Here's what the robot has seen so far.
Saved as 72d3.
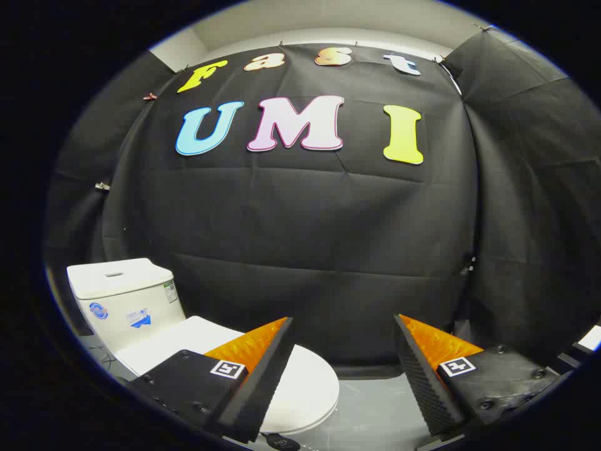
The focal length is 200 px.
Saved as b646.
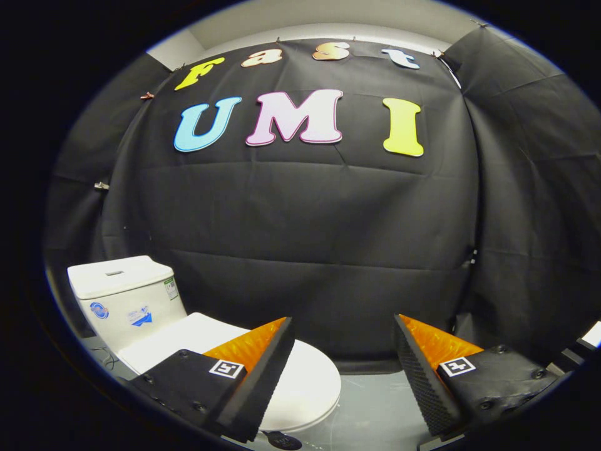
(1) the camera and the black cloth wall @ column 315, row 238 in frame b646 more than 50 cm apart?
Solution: Yes
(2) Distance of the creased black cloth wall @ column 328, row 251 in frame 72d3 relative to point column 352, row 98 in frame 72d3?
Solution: 71.8 cm
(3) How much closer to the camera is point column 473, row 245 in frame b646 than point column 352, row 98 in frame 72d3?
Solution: 9.6 cm
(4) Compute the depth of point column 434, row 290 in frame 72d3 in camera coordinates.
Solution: 62.3 cm
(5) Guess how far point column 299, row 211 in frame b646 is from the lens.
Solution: 69.4 cm
